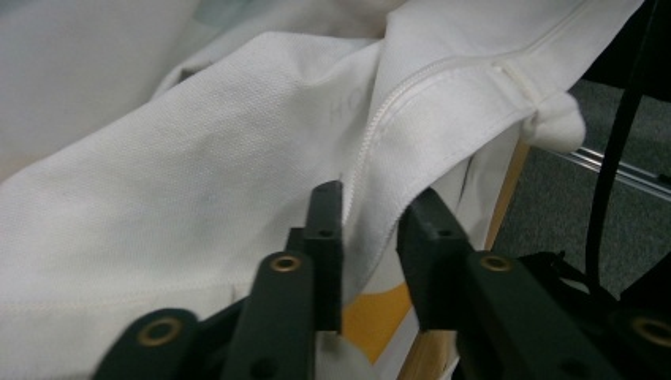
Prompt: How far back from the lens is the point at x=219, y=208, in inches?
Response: 5.4 inches

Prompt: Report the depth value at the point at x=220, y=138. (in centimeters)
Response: 11.8 centimeters

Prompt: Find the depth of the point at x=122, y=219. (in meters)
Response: 0.125 meters

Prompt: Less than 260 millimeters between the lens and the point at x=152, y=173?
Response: yes

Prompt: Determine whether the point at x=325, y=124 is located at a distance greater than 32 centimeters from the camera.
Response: no

